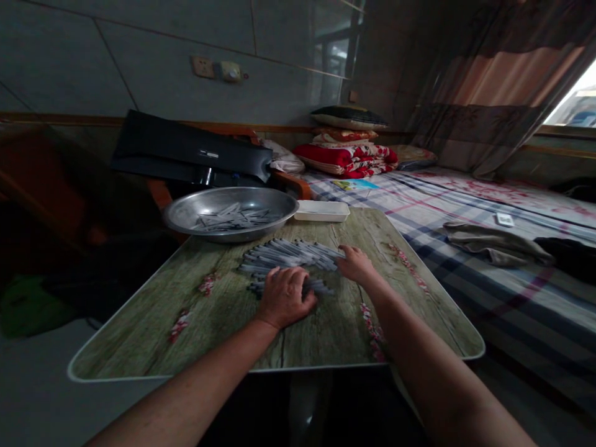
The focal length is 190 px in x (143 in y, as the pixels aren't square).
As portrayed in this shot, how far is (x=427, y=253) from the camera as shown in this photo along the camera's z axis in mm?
620

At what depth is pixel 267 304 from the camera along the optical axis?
14.07 inches

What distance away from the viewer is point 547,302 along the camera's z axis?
0.421m

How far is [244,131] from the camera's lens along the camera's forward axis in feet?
3.997

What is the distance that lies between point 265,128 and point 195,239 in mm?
1093

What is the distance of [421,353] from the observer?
25.1cm

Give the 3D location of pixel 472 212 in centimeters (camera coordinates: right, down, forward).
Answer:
(88.4, -7.0, 85.6)

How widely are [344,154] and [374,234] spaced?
81.2 cm

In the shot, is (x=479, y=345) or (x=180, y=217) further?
(x=180, y=217)

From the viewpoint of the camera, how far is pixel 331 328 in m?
0.356

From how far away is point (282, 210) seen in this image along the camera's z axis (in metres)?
0.710

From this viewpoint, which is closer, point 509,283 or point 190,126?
point 509,283

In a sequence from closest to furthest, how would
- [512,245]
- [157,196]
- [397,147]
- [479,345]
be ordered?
1. [479,345]
2. [512,245]
3. [157,196]
4. [397,147]

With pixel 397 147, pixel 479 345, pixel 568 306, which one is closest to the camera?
pixel 479 345

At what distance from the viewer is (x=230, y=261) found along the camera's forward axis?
52.9cm

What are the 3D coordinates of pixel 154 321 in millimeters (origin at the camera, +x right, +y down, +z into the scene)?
(-250, 232, 388)

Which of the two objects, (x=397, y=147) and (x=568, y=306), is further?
(x=397, y=147)

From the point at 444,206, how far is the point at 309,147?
103.3cm

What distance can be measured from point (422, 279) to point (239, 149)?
1221mm

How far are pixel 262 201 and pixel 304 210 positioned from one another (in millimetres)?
190

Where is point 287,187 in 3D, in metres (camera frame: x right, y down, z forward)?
(-0.059, -0.323, 1.325)

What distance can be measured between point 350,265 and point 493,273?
0.509 metres

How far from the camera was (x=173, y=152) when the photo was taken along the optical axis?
0.952 meters
